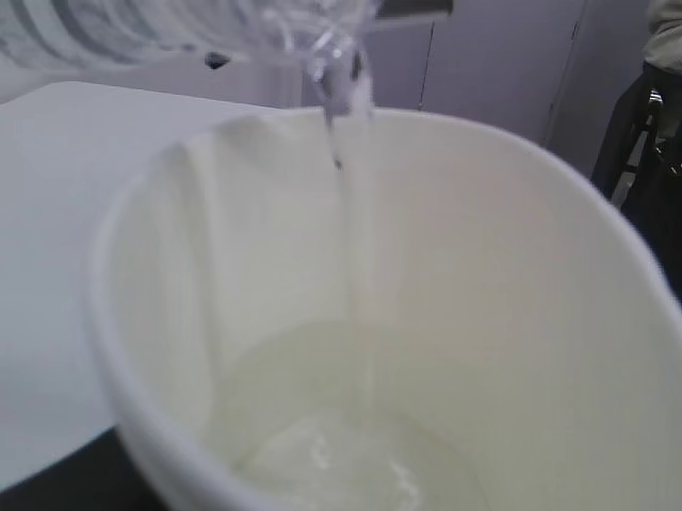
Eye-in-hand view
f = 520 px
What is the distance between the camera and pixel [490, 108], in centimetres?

Somewhere near 142.0 centimetres.

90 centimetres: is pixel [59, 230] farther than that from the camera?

no

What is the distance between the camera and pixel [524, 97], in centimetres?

It's 138.7 centimetres away.

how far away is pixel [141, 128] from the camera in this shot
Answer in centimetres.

I'd estimate 53.7 centimetres.

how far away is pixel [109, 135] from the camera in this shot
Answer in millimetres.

Depth: 517 millimetres.

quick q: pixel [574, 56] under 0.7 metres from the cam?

no

